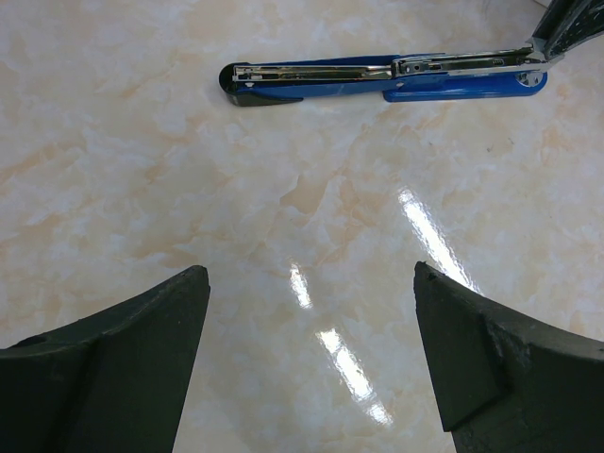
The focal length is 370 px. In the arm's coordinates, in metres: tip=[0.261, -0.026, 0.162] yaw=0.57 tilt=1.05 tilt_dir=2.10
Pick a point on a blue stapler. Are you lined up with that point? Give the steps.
Blue stapler: at (500, 73)
Going straight down, the gripper lands at: (299, 284)
Gap right in the picture: about 0.170 m
Gap up in the picture: about 0.175 m
Picture right, in the arm's axes = (cos(yaw), sin(yaw)) = (cos(0.57), sin(0.57)) = (0.842, 0.540)
Picture up, in the arm's axes = (-sin(yaw), cos(yaw)) = (-0.540, 0.842)
Move = gap right * picture right + gap up * picture up = 0.170 * (0.842, 0.540) + 0.175 * (-0.540, 0.842) = (0.049, 0.239) m
New position = tip + move = (0.261, -0.026) + (0.049, 0.239) = (0.310, 0.213) m
Distance to move = sqrt(0.049^2 + 0.239^2) = 0.244 m
Lined up (within 0.02 m)? 0.244 >= 0.02, so no
